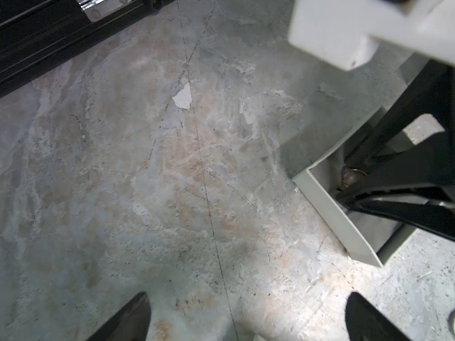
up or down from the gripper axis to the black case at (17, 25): up
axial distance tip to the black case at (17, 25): 9.5 centimetres
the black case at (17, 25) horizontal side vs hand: left
